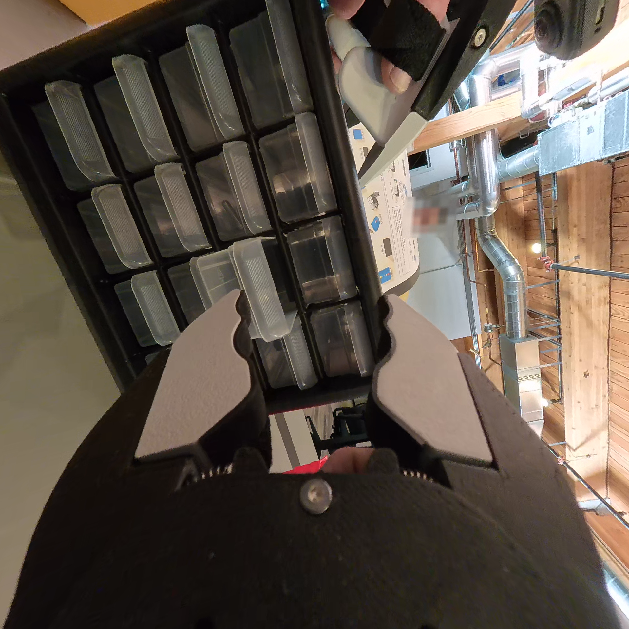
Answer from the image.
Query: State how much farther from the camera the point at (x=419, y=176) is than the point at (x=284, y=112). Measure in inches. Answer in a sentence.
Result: The point at (x=419, y=176) is farther from the camera than the point at (x=284, y=112) by 138 inches.
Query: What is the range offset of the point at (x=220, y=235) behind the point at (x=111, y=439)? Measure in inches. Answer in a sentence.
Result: Relative to the point at (x=111, y=439), the point at (x=220, y=235) is further back by 5 inches.
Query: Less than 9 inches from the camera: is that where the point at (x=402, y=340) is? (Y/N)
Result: Y
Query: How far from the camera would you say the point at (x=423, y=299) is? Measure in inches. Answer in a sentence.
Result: The point at (x=423, y=299) sits 185 inches from the camera.
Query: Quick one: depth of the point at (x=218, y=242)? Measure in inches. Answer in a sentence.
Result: The point at (x=218, y=242) is at a depth of 7 inches.
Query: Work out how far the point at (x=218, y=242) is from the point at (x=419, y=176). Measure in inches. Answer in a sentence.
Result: The estimated distance from the point at (x=419, y=176) to the point at (x=218, y=242) is 166 inches.
